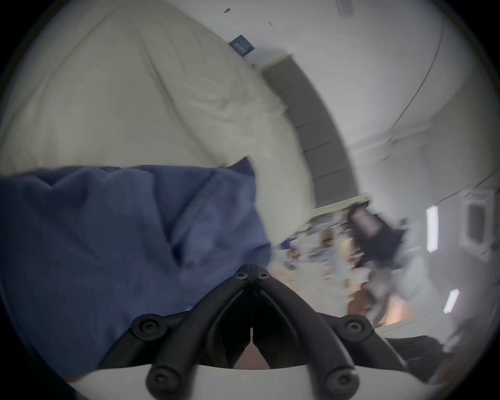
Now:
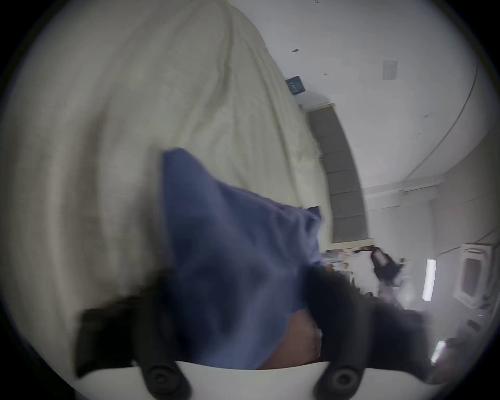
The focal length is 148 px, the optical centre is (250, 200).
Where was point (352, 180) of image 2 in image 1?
[328, 129]
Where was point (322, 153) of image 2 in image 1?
[286, 107]
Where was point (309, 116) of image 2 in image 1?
[264, 73]
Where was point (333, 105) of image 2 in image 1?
[291, 55]
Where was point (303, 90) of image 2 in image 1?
[252, 48]
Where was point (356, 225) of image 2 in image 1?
[343, 180]
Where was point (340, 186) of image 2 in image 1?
[314, 138]
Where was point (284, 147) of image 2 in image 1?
[162, 90]
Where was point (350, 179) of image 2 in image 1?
[325, 129]
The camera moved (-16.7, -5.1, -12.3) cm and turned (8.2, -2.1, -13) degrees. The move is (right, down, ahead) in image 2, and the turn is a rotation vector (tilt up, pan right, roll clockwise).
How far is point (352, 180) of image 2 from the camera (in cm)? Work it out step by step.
Same point in image 1: (328, 129)
Lens distortion: too large to triangulate
Depth by eye ≈ 86.4 cm
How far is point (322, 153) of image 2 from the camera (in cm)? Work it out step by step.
Same point in image 1: (286, 107)
Lens distortion: too large to triangulate
Depth by eye ≈ 99.8 cm
